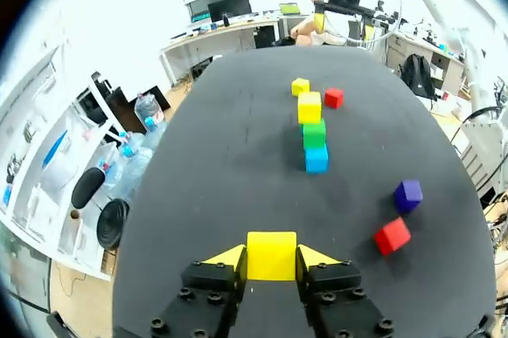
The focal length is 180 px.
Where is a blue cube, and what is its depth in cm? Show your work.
Pixel: (317, 155)
Edge pixels: (316, 148), (316, 173)
Size in the image = 173 - 148 = 25 px
True size: about 3.6 cm
Distance from the camera = focal length * true size / size in the image = 180 * 3.6 / 25 = 25.9 cm
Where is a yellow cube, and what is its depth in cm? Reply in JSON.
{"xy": [271, 250], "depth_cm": 11.2}
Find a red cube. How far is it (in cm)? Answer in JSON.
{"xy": [393, 235], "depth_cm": 16.9}
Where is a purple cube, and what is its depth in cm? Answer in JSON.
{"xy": [408, 196], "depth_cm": 19.1}
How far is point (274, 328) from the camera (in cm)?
15.4
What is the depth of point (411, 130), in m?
0.295
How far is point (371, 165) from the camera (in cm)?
26.2
